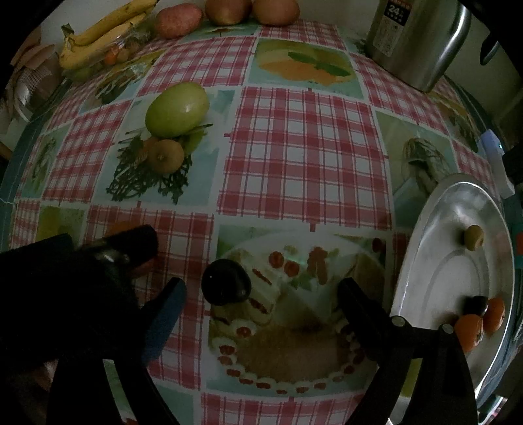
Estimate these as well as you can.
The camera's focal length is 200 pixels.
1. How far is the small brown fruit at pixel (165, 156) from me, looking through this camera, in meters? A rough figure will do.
It's about 0.11 m away.
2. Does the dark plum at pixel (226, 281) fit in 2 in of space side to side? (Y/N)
Y
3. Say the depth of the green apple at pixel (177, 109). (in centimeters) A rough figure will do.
Depth: 11 cm.
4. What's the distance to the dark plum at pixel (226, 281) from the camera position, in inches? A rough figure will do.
Around 4 in.
